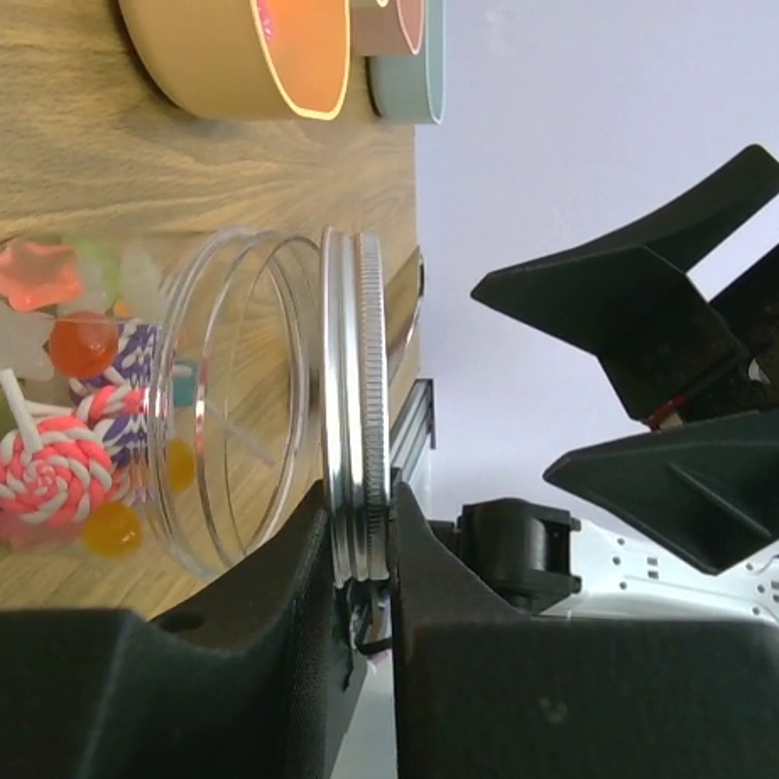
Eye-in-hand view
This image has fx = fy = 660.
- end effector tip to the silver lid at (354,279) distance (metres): 0.049
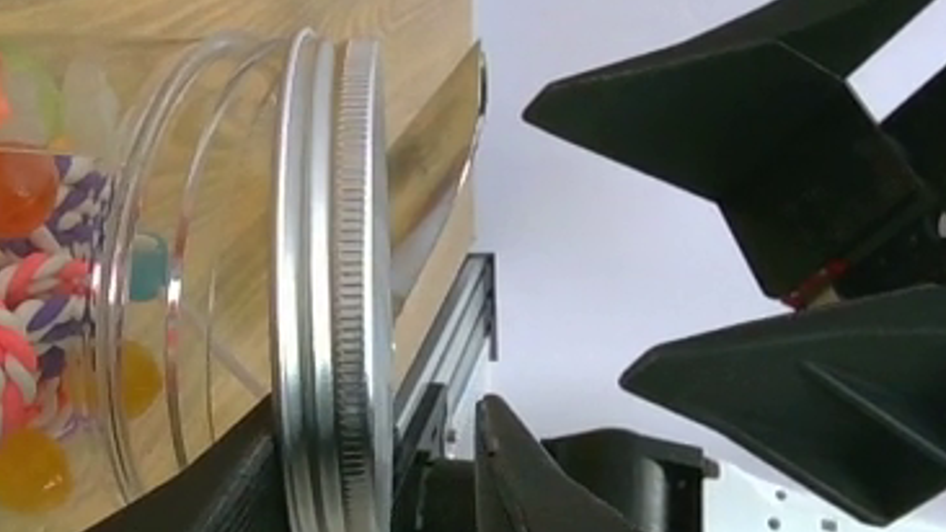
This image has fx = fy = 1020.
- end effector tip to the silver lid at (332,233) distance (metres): 0.035
